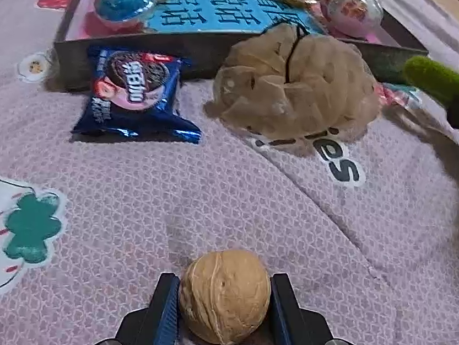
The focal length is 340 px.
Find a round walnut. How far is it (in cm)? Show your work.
Position in the image: (225, 286)
Edges: (215, 343), (233, 249)
Size in pixels = sqrt((233 - 215)**2 + (343 - 249)**2) = 96 px
True size ~ 3.2 cm
Depth = focal length * true size / size in pixels = 340 * 3.2 / 96 = 11.3 cm
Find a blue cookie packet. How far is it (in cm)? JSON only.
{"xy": [129, 102], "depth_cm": 17.4}
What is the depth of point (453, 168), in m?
0.184
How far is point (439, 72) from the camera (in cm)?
17.9
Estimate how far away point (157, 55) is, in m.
0.196
